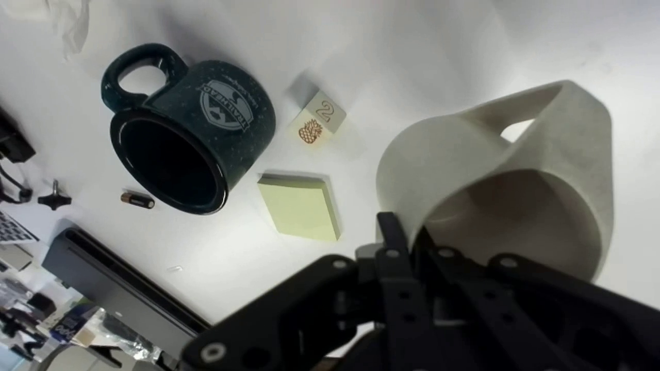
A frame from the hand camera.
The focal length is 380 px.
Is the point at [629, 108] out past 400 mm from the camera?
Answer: nope
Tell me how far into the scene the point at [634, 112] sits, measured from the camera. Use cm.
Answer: 24.0 cm
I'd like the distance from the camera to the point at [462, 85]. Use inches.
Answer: 10.5 in
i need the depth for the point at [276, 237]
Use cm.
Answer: 49.0 cm
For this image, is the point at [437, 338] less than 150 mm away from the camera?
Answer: yep
